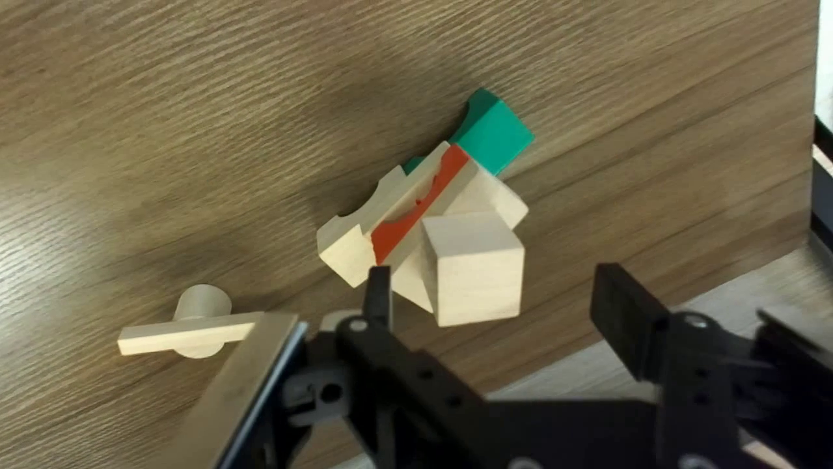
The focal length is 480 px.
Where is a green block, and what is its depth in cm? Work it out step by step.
Location: (498, 134)
Edges: (466, 114), (519, 153)
Size in the image = sqrt((519 - 466)^2 + (153 - 114)^2) = 66 px
True size: about 3.4 cm
Depth = focal length * true size / size in the image = 480 * 3.4 / 66 = 24.7 cm
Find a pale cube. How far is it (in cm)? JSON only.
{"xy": [480, 286], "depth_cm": 16.7}
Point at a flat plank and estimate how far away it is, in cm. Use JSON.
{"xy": [189, 334], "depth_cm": 23.8}
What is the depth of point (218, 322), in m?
0.244
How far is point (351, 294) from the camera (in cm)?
30.4
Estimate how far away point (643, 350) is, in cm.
13.0
